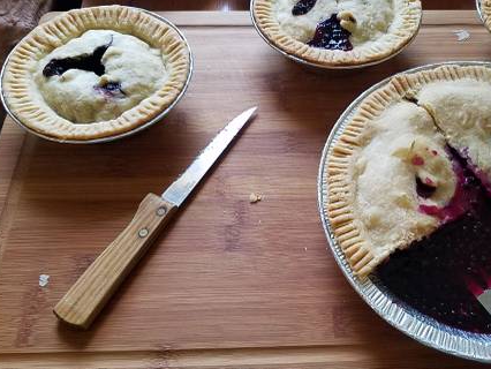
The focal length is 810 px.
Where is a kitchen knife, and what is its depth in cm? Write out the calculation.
Position in the image: (141, 234)
Endpoints: (65, 319), (254, 107)
Size in pixels = √((254 − 65)² + (319 − 107)²) = 284 px
True size ≈ 19.7 cm
Depth = focal length × true size / size in pixels = 810 × 19.7 / 284 = 56.2 cm
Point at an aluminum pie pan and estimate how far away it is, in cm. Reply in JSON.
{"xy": [453, 334], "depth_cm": 52.4}
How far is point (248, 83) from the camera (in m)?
0.68
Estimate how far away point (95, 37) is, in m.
0.65
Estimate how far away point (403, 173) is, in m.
0.58
